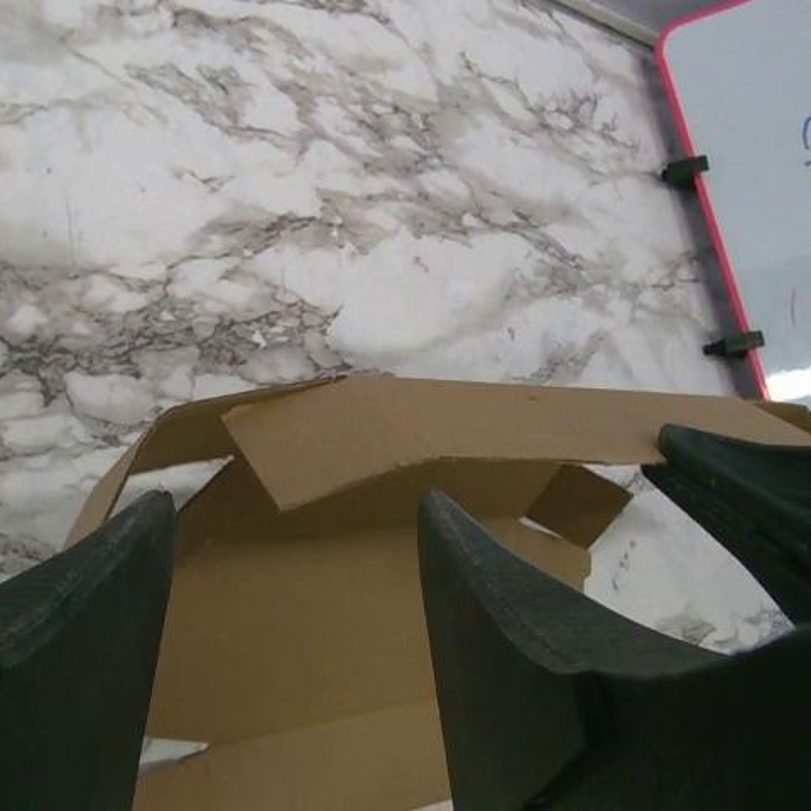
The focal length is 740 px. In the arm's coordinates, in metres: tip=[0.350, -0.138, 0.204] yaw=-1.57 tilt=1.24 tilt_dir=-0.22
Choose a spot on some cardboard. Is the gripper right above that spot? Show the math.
Cardboard: at (294, 663)
Spot straight below the gripper: (68, 578)
Offset right in the picture ≈ 0.104 m
Offset up in the picture ≈ -0.034 m
Picture right, in the arm's axes = (cos(yaw), sin(yaw)) = (cos(-1.57), sin(-1.57)) = (0.001, -1.000)
Picture up, in the arm's axes = (-sin(yaw), cos(yaw)) = (1.000, 0.001)
Move = offset right × picture right + offset up × picture up = 0.104 × (0.001, -1.000) + (-0.034) × (1.000, 0.001) = (-0.034, -0.104) m
New position = tip + move = (0.350, -0.138) + (-0.034, -0.104) = (0.316, -0.242) m
Length of the move = √((-0.034)² + (-0.104)²) = 0.109 m
Lined up (within 0.02 m)? 0.109 ≥ 0.02, so no
